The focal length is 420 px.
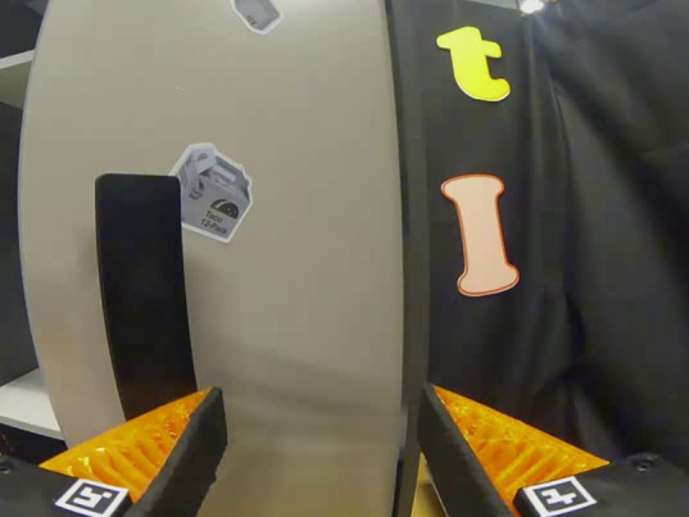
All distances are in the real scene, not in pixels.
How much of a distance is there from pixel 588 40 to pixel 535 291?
75.3cm

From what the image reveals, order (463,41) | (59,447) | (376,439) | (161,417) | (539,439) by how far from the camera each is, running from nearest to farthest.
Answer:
1. (539,439)
2. (161,417)
3. (376,439)
4. (59,447)
5. (463,41)

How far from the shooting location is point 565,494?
6.8 centimetres

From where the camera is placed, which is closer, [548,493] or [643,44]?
[548,493]

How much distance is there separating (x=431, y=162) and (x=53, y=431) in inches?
35.28

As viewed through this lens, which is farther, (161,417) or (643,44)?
(643,44)

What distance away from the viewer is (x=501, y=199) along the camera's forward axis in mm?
935

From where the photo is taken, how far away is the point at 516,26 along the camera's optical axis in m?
0.987

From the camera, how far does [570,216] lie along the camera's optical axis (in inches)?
37.21

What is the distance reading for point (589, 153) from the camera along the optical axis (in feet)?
2.835

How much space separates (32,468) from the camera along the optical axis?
0.065 m

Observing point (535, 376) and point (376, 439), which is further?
point (535, 376)

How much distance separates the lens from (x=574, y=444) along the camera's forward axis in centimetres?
88.5

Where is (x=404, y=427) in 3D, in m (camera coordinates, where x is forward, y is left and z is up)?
(0.338, -0.056, -0.173)

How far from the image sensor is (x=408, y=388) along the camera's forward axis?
0.330 metres

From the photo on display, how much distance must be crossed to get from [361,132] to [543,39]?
105.0cm

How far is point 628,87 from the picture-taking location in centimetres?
69.9

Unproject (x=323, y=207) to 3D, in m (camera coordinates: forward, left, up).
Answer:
(0.292, 0.015, 0.042)

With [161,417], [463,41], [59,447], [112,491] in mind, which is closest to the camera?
[112,491]

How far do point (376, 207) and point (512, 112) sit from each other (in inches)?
34.71

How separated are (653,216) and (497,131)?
1.519ft

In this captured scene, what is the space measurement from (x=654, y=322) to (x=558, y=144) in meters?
0.578

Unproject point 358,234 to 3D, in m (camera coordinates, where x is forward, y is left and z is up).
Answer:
(0.301, -0.011, 0.020)
